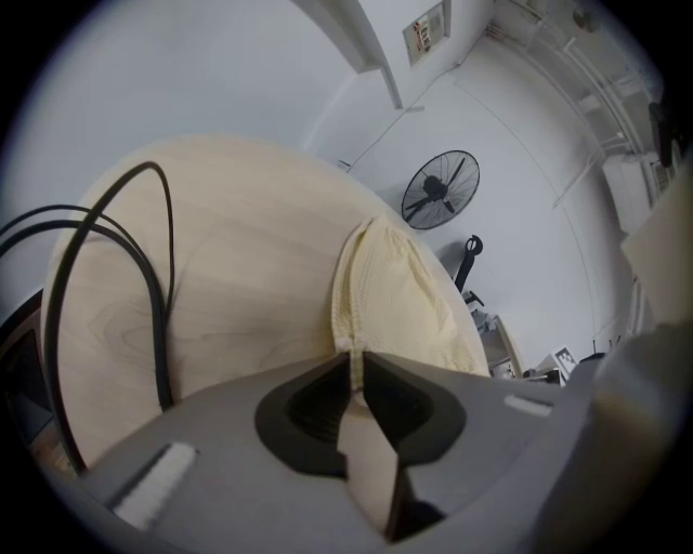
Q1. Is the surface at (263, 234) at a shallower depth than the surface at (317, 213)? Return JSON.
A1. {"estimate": true}

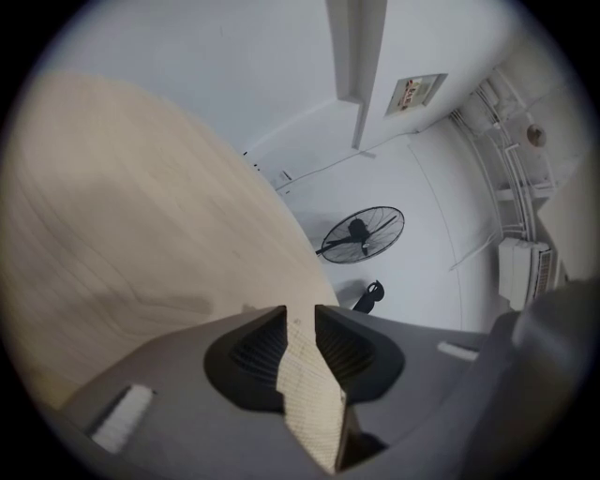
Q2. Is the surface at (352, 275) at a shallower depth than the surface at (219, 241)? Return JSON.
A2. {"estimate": false}

